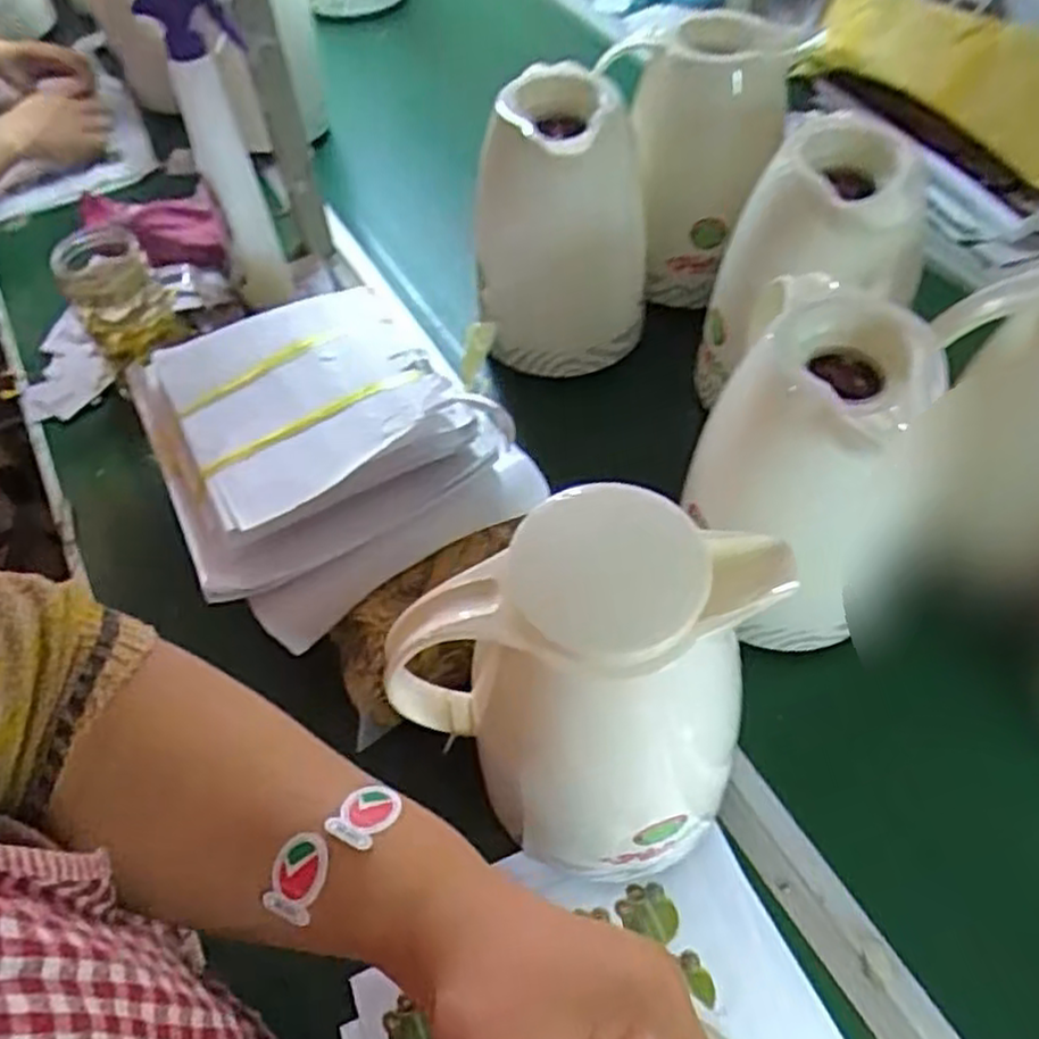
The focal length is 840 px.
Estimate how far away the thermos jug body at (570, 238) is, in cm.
74.2
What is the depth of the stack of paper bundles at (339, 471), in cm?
63.5
